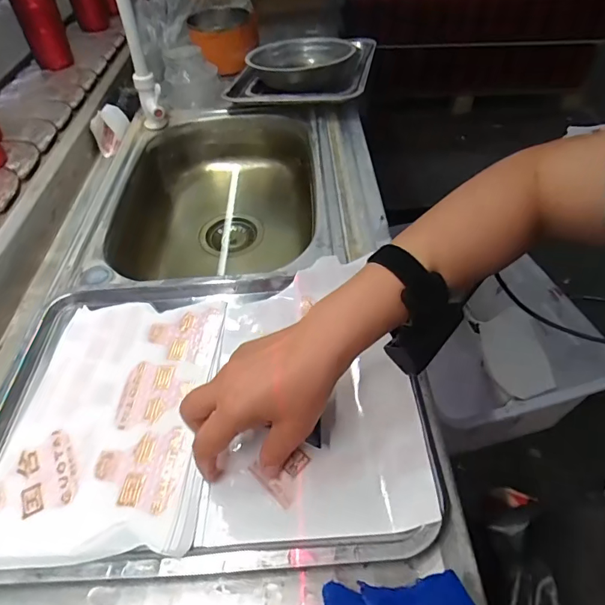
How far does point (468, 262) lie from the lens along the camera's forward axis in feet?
1.121

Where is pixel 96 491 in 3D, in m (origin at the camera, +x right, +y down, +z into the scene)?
(-0.169, 0.154, 0.374)

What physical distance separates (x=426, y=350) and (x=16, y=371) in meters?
0.396

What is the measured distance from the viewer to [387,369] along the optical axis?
0.402 metres

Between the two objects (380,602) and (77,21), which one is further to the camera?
(77,21)

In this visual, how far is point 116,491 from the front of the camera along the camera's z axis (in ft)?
1.223

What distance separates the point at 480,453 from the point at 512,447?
0.274ft

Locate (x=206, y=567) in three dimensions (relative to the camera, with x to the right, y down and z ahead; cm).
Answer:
(-6.7, 18.3, 32.2)

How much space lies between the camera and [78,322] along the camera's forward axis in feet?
1.603

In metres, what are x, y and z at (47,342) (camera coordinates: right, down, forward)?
(-0.269, 0.041, 0.472)

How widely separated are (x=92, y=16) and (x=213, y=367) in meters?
1.101

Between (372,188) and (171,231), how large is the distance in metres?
0.425

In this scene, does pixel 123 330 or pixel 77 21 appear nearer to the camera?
pixel 123 330

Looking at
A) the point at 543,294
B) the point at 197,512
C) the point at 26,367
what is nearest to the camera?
the point at 197,512

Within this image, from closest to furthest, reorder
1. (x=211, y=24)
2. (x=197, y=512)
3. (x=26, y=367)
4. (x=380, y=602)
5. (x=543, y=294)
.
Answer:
(x=380, y=602) < (x=197, y=512) < (x=26, y=367) < (x=211, y=24) < (x=543, y=294)

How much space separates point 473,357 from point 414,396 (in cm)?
107.4

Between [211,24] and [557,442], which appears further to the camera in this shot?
[557,442]

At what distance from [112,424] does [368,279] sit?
268 millimetres

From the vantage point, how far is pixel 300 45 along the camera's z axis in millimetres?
875

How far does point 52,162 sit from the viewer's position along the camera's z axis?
669 mm

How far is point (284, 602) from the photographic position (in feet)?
1.061

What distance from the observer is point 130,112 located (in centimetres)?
81.5

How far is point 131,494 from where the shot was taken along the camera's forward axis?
0.370 m
